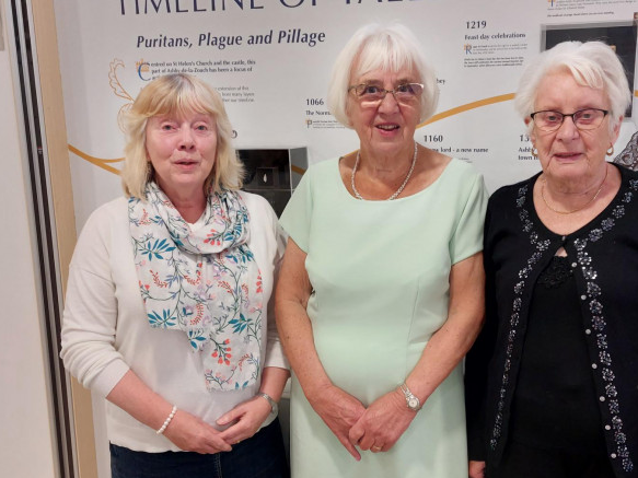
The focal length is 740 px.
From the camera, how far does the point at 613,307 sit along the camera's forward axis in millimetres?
1479

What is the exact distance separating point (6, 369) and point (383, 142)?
1.72 meters

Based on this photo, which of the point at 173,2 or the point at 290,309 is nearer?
the point at 290,309

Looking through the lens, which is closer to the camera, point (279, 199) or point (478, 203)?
point (478, 203)

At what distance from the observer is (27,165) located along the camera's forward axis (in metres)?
2.42

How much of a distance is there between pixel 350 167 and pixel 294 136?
1.26ft

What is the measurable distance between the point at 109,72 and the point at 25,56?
0.89 ft

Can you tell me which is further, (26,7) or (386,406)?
(26,7)

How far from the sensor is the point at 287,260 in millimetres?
1836

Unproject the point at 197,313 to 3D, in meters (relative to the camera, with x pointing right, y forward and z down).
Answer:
(-0.28, 1.72, 0.17)

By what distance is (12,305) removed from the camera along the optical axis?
2.59 meters

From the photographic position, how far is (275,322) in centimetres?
191

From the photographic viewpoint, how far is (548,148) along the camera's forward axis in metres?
1.54

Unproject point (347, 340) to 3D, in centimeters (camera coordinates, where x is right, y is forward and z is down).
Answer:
(7, 173, 24)

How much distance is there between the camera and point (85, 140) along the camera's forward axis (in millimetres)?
2394

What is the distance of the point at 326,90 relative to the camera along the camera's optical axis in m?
2.09

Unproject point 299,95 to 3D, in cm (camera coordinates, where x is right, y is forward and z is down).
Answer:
(-5, 213, -40)

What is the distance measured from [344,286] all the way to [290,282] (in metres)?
0.18

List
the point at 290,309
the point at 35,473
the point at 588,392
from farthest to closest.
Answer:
1. the point at 35,473
2. the point at 290,309
3. the point at 588,392

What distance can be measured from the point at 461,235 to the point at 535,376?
0.36 metres

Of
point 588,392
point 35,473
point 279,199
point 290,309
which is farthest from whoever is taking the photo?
point 35,473

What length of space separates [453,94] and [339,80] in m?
0.39

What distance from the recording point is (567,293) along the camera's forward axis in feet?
4.96
